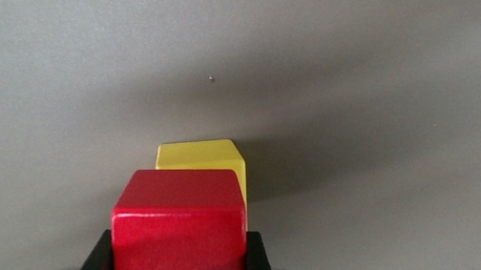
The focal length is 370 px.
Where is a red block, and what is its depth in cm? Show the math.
Pixel: (178, 220)
Opposite edges: (114, 249), (245, 249)
Size in the image = 245 - 114 = 131 px
Actual size ≈ 4.9 cm
Depth = focal length · actual size / size in the image = 370 · 4.9 / 131 = 13.8 cm
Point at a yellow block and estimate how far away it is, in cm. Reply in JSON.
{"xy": [208, 154], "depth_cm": 21.8}
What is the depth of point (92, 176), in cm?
24.8
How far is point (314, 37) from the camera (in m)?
0.244
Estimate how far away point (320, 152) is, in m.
0.258
